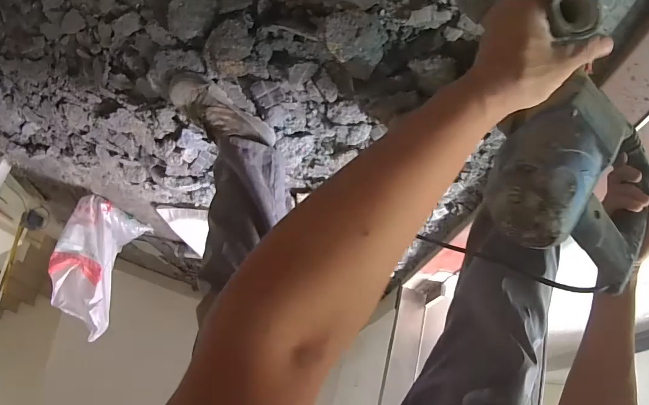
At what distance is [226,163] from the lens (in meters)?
0.68

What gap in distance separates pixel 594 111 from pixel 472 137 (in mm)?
184

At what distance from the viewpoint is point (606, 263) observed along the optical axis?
0.30 m

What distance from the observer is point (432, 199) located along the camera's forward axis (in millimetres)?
250

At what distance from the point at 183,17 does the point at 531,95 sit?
1.935 ft

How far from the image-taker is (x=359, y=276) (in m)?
0.22

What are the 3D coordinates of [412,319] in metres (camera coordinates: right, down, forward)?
(0.343, 0.464, 1.408)

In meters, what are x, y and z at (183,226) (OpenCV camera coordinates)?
(-0.590, 0.095, 1.484)

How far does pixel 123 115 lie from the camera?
90.2 centimetres

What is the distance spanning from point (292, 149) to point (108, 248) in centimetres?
115.7

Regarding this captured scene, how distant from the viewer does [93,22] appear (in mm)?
650

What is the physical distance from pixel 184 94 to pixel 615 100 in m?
0.79

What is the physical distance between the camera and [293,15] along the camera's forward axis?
1.891ft

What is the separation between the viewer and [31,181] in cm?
176.3

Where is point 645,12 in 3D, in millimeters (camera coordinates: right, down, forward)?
(456, -286, 340)

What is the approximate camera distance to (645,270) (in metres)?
0.96
